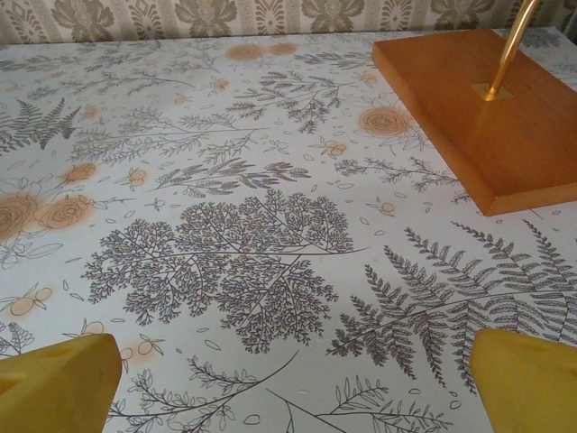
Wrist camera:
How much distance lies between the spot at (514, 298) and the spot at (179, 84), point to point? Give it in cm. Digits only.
31.9
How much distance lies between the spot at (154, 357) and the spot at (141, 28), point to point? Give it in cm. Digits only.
38.7
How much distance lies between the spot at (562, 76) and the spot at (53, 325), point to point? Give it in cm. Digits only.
43.8
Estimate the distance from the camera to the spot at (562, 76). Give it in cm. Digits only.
31.9
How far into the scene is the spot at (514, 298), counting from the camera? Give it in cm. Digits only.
18.1
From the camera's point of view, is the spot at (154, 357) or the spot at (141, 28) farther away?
spot at (141, 28)
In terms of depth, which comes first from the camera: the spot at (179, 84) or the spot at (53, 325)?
spot at (53, 325)
